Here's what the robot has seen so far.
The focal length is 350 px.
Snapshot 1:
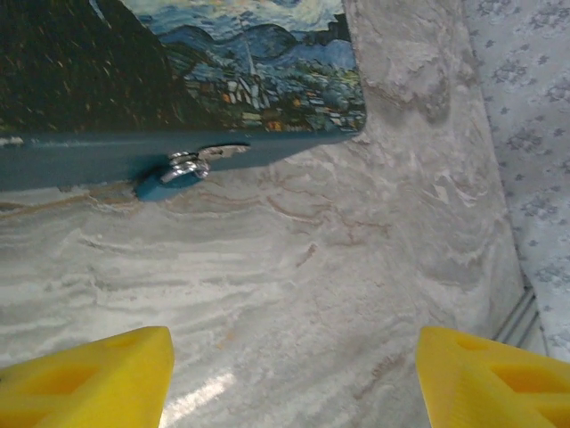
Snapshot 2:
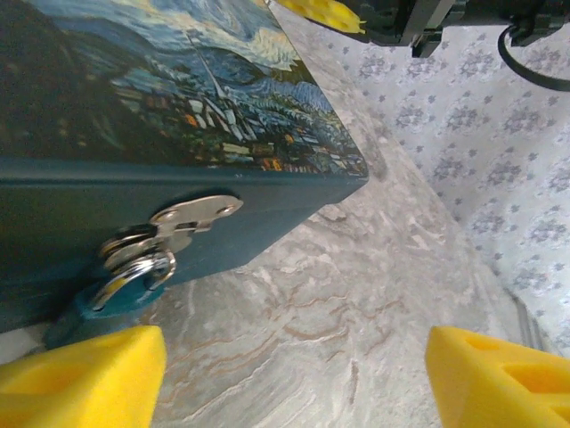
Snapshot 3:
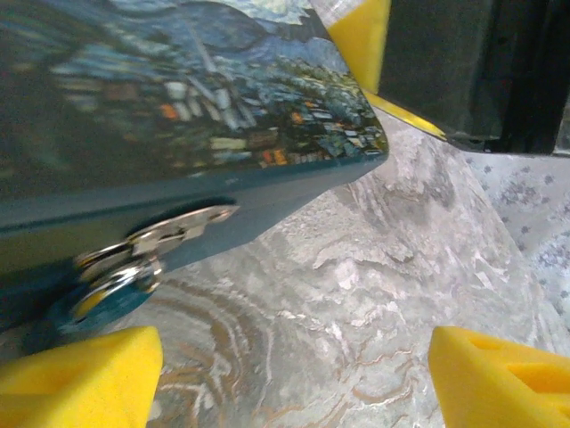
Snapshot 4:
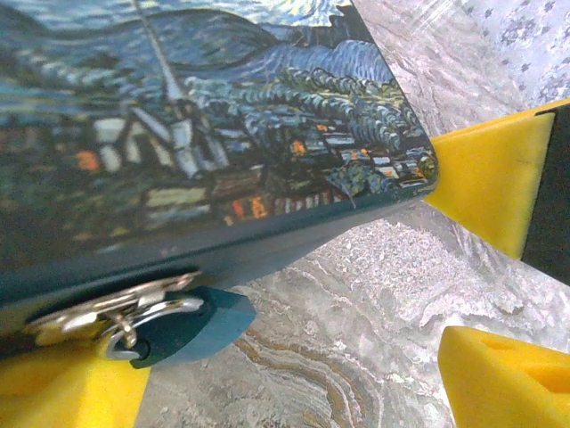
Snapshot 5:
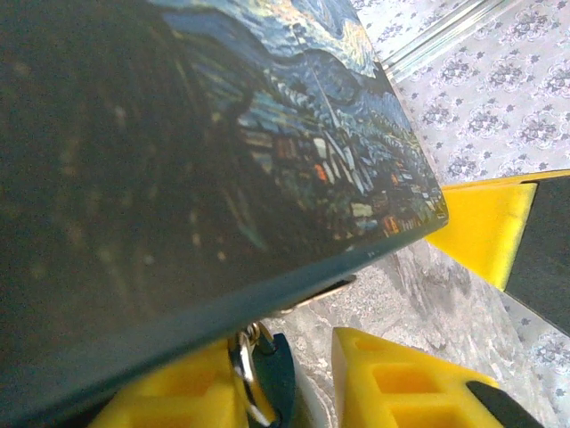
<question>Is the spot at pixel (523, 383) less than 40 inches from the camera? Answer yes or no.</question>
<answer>yes</answer>
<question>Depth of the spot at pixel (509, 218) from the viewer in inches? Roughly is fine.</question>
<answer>The depth is 4 inches.</answer>
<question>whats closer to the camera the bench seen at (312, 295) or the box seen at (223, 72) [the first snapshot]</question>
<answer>Should be the box.</answer>
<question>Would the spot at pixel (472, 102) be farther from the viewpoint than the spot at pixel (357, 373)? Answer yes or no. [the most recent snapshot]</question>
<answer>yes</answer>
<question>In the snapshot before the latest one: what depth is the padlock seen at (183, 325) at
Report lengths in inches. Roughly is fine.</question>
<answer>Approximately 3 inches.</answer>
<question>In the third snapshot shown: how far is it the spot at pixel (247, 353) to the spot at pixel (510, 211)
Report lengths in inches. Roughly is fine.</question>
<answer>roughly 23 inches</answer>
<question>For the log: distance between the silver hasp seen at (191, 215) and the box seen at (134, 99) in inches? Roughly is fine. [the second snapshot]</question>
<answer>That's roughly 1 inch.</answer>
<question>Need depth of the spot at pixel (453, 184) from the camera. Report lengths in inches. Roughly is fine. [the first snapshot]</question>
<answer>I'd say 17 inches.</answer>
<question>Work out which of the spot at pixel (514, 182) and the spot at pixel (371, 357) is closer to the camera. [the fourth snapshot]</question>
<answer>The closer one is the spot at pixel (514, 182).</answer>
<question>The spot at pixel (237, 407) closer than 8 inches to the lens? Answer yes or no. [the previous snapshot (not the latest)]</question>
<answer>yes</answer>
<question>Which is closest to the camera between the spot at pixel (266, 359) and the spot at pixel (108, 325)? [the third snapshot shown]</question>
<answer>It's the spot at pixel (108, 325).</answer>
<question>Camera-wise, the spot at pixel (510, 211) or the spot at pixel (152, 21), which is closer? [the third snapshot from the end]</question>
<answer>Should be the spot at pixel (152, 21).</answer>
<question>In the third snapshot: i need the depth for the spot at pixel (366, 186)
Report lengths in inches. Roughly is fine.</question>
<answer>Estimated at 11 inches.</answer>
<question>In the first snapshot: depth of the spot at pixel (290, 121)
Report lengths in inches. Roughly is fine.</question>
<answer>Estimated at 6 inches.</answer>
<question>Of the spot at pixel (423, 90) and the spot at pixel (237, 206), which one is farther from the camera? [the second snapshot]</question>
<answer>It would be the spot at pixel (423, 90).</answer>
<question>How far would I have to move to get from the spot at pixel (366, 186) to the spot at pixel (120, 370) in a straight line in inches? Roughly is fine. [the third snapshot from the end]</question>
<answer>About 9 inches apart.</answer>
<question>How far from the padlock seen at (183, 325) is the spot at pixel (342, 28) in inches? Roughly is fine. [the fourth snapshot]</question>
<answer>About 3 inches, straight-line.</answer>
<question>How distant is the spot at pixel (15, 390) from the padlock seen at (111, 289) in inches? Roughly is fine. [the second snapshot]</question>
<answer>It comes to 1 inch.</answer>
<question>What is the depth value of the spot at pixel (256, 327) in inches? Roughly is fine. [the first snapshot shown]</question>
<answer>Close to 8 inches.</answer>
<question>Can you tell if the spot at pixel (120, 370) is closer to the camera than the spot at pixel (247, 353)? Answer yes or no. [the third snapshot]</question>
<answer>yes</answer>
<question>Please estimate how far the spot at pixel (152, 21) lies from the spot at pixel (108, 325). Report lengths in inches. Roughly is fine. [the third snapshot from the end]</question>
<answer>The distance is about 3 inches.</answer>
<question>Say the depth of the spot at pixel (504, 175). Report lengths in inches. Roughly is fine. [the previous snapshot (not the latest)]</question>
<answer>3 inches, roughly.</answer>
